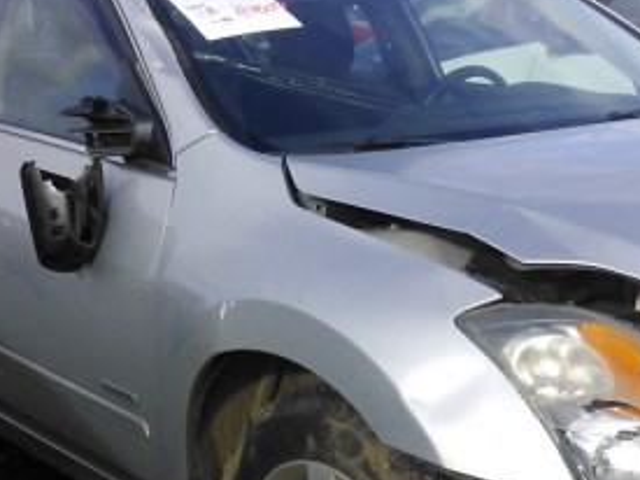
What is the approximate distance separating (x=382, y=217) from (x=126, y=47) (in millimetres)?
903

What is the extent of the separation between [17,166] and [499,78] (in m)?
1.21

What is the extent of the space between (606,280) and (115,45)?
4.50 ft

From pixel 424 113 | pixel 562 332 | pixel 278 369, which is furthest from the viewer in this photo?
pixel 424 113

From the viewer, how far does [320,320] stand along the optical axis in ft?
6.84

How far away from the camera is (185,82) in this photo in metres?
2.70

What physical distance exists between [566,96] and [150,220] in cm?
109

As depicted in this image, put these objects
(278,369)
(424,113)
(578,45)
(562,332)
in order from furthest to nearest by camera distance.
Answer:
1. (578,45)
2. (424,113)
3. (278,369)
4. (562,332)

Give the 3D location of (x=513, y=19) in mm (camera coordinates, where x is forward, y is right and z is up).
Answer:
(3357, 530, 601)

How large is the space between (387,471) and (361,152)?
76 cm

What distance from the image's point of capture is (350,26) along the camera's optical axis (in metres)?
3.03

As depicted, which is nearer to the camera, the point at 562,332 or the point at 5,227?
the point at 562,332

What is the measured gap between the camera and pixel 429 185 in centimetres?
221

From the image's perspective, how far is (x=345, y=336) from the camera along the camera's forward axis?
6.64 ft

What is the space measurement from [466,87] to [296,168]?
0.74 metres

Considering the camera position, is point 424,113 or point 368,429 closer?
point 368,429

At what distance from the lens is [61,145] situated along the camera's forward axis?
3.00 metres

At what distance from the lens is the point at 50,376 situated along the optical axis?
302cm

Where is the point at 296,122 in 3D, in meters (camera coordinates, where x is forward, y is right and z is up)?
(2.65, -0.05, 0.25)

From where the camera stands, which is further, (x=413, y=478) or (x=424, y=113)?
(x=424, y=113)

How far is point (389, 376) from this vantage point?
6.31 ft

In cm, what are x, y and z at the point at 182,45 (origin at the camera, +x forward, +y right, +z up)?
(280, -30, 43)

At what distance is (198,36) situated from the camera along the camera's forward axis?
283 cm
